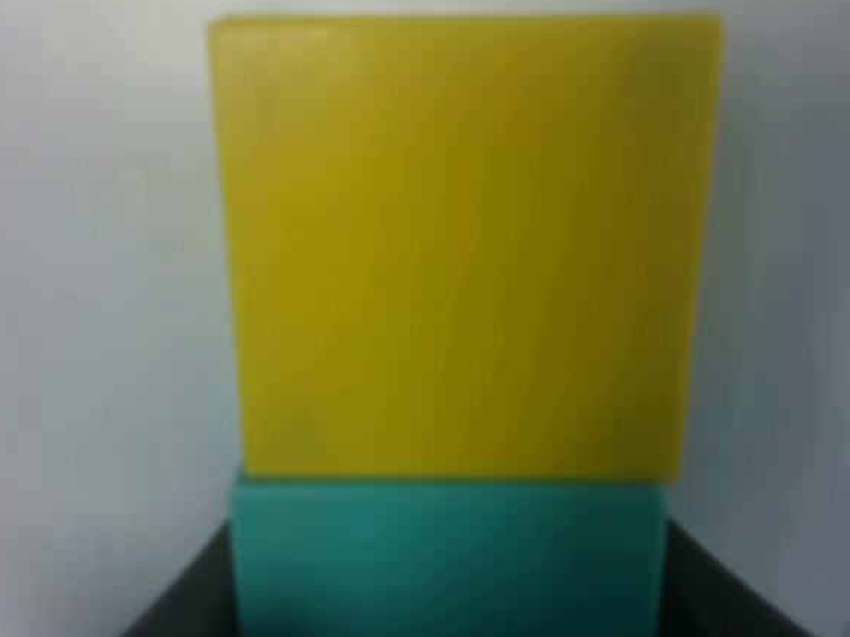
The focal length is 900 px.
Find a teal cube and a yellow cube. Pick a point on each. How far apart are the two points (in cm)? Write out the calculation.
Teal cube: pixel (451, 573), depth ≈ 8.9 cm
Yellow cube: pixel (464, 245), depth ≈ 8.0 cm
Gap in the image plane ≈ 3.1 cm
Depth gap = 8.9 − 8.0 = 0.9 cm
Total distance = √(gap in the image plane² + depth gap²) = √(3.1² + 0.9²) = 3.2 cm
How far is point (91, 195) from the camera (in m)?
0.113
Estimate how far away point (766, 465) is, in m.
0.125
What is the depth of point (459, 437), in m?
0.086
